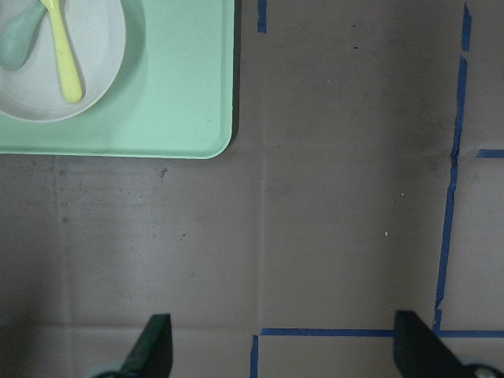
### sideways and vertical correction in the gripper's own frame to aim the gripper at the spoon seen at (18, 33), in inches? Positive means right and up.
[-11.0, +8.2]

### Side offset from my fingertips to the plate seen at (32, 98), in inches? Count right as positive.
-10.7

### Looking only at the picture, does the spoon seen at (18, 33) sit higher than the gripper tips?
yes

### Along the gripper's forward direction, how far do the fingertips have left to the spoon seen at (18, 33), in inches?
10.6

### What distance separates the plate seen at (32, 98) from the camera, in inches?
16.7

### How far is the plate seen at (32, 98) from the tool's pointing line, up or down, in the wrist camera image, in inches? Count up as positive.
+5.4

